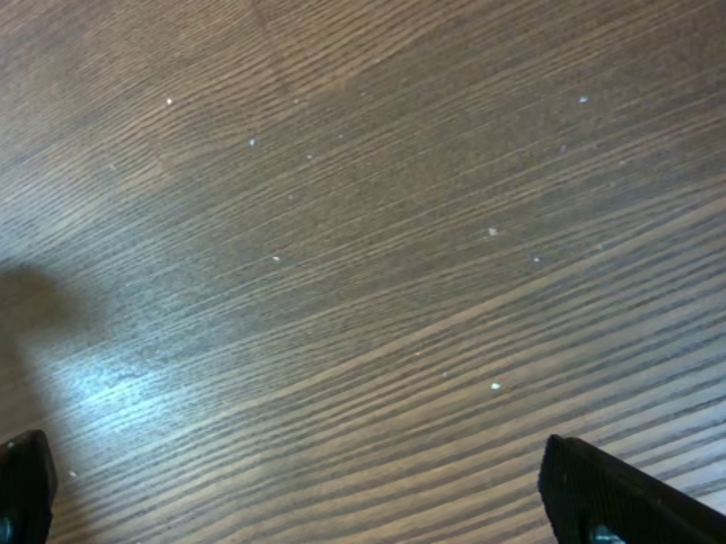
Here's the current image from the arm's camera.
The distance from the camera to pixel (143, 196) is 25 centimetres.
The estimated depth of pixel (107, 82) from the camera is 26 centimetres.
The actual distance between pixel (518, 201) and pixel (297, 123) is close to 11 centimetres.
The distance from the camera to pixel (431, 485) is 23 centimetres.
Measured from the camera, pixel (518, 201) is 23 centimetres away.
